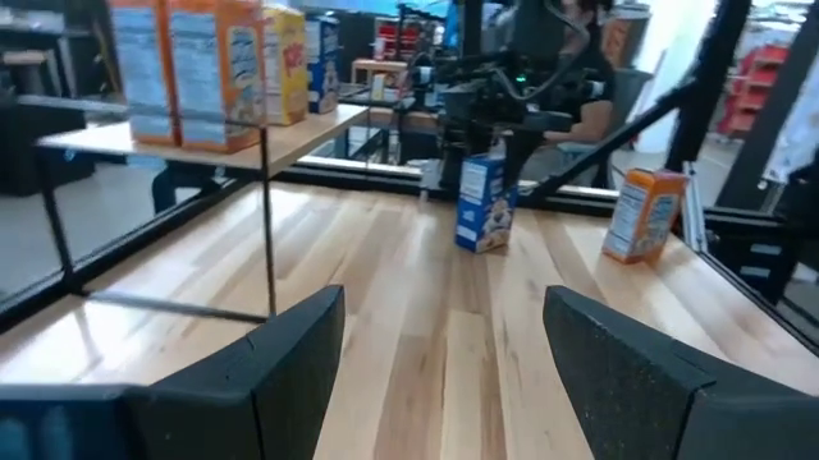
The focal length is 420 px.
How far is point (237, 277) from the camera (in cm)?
44.7
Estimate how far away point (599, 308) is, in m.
0.090
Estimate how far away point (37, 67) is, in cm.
312.4
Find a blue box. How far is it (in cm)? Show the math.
Pixel: (488, 202)
Edge pixels: (480, 251), (493, 155)
Size in pixels = √((493 - 480)² + (251 - 155)²) = 97 px
Physical size ≈ 12.9 cm
Depth = focal length × physical size / size in pixels = 420 × 12.9 / 97 = 55.9 cm
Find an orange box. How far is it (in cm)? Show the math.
Pixel: (653, 192)
Edge pixels: (629, 263), (659, 171)
Size in pixels = √((659 - 629)² + (263 - 171)²) = 97 px
Physical size ≈ 12.6 cm
Depth = focal length × physical size / size in pixels = 420 × 12.6 / 97 = 54.6 cm
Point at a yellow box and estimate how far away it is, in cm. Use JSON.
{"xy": [286, 65], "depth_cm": 45.3}
